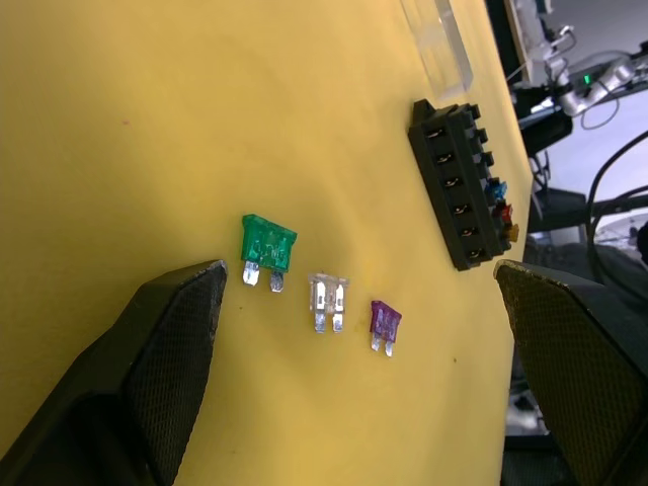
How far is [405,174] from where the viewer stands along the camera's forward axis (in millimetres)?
211

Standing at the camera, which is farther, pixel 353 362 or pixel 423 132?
pixel 423 132

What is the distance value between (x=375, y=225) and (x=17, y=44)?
0.13m

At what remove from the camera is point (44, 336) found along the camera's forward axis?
7.0 centimetres

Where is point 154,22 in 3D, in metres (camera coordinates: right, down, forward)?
(-0.043, -0.057, 0.101)

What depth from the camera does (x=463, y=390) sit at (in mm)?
212

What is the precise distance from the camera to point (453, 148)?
21.3 centimetres

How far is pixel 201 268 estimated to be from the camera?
0.08 m

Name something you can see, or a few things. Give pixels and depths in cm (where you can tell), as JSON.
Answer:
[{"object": "purple fuse", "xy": [385, 321], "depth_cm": 15.7}, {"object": "clear-grey fuse", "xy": [326, 299]}, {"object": "green fuse", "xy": [268, 248], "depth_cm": 11.2}]

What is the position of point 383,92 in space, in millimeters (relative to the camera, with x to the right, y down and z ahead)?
(33, -80, 212)

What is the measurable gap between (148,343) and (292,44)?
5.05 inches

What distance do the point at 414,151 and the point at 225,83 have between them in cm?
13.3

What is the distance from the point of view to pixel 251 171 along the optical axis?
118mm

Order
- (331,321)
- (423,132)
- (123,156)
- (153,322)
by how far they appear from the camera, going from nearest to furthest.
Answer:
(153,322) < (123,156) < (331,321) < (423,132)

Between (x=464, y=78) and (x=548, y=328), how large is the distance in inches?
9.73

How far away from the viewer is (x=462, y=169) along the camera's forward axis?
0.711 ft

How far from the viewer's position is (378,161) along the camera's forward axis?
0.619 feet

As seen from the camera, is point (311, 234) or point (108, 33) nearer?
point (108, 33)
